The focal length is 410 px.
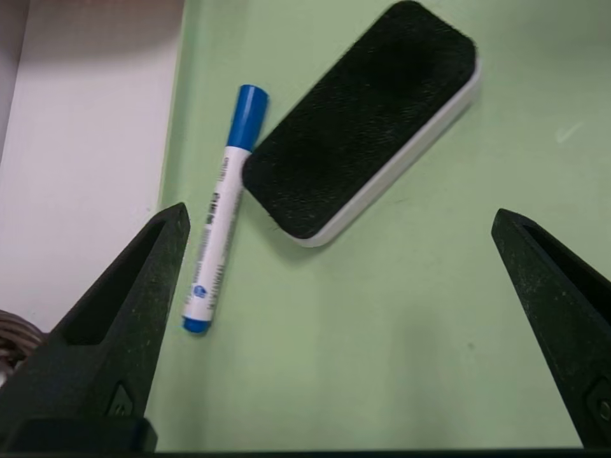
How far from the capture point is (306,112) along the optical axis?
0.203 meters

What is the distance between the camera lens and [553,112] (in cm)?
19.7

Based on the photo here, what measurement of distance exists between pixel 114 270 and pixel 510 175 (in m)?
0.182

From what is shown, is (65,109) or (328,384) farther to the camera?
(65,109)

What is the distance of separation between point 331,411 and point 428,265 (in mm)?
89

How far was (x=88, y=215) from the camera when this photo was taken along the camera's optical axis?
28.6 cm

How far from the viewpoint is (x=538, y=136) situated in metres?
0.197

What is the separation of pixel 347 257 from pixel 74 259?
0.194 metres

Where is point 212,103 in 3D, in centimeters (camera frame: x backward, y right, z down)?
(-26.2, -5.9, -8.0)

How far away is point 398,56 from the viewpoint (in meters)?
0.192

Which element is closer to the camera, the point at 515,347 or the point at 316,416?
the point at 515,347

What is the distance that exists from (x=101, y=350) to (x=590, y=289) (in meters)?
0.099

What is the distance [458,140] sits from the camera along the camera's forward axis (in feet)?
0.686

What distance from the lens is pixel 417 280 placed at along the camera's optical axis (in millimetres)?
204

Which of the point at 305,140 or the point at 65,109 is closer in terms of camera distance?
the point at 305,140

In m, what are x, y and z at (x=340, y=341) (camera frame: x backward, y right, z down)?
(-0.212, 0.018, 0.058)

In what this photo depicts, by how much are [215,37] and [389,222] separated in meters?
0.170

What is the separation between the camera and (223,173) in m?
0.232

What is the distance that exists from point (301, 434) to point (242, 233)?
0.113 m

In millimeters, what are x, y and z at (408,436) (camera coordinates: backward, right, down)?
(-194, 50, 99)

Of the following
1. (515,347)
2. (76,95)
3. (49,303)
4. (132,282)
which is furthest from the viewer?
(76,95)

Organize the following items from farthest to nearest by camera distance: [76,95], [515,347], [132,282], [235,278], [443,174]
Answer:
[76,95], [235,278], [443,174], [515,347], [132,282]

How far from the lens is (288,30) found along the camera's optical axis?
25.3 centimetres
